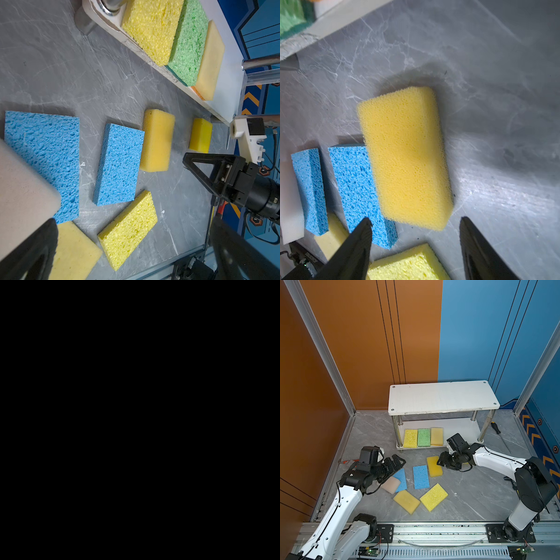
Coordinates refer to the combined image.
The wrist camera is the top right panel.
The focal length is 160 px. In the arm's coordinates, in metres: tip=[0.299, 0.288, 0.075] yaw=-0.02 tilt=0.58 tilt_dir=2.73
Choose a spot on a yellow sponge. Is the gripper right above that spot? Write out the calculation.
Yellow sponge: at (404, 157)
Where the gripper would land: (437, 193)
Error right in the picture ≈ -0.029 m
Error up in the picture ≈ 0.022 m
Picture right, in the arm's axes = (cos(yaw), sin(yaw)) = (cos(-0.02), sin(-0.02)) = (1.000, -0.020)
Picture up, in the arm's axes = (-sin(yaw), cos(yaw)) = (0.020, 1.000)
Move = error right × picture right + error up × picture up = -0.029 × (1.000, -0.020) + 0.022 × (0.020, 1.000) = (-0.029, 0.023) m
Target = tip + move = (0.299, 0.288) + (-0.029, 0.023) = (0.270, 0.311) m
Length of the move = √((-0.029)² + 0.023²) = 0.037 m
Lined up (within 0.02 m)? 0.037 ≥ 0.02, so no
